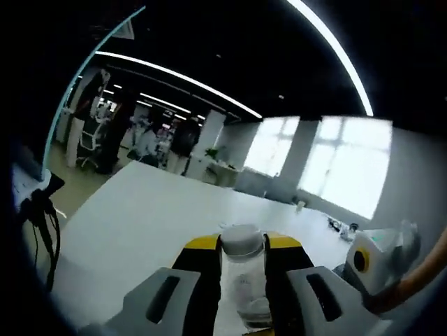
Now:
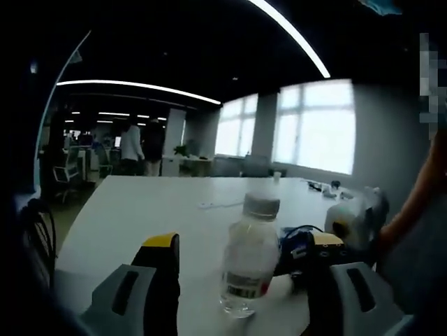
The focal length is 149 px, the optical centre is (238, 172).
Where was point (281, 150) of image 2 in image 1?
[309, 179]
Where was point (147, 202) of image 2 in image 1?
[165, 201]
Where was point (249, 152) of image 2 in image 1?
[278, 174]
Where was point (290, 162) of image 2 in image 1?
[316, 193]
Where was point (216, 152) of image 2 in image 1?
[246, 164]
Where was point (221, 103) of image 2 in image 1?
[261, 117]
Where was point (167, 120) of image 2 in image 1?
[205, 119]
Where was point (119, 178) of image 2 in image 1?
[144, 167]
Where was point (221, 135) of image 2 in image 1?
[254, 149]
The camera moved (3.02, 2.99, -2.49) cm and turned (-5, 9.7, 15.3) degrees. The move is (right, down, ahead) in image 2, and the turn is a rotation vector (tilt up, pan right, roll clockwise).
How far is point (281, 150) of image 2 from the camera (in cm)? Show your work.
Match in image 1: (309, 179)
Lens distortion: too large to triangulate
Depth by eye ≈ 298.0 cm
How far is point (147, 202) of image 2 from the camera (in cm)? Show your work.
Match in image 1: (165, 201)
Lens distortion: too large to triangulate
Depth by eye ≈ 47.3 cm
